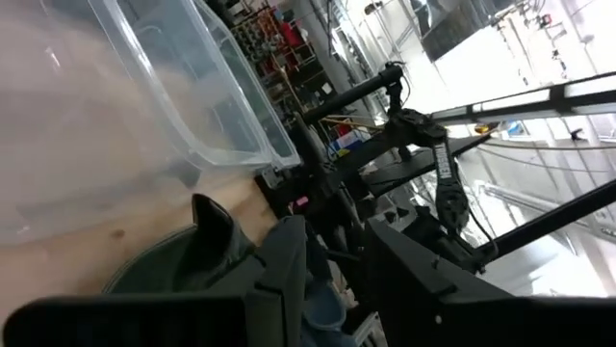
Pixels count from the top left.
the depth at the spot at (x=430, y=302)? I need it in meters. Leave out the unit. 0.061
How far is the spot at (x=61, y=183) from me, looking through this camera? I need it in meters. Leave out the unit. 0.210
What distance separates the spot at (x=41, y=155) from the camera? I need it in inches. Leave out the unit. 8.1
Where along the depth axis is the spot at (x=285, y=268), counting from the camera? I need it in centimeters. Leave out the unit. 6.9
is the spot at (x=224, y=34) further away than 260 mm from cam Yes.
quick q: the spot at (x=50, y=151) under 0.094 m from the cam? No.
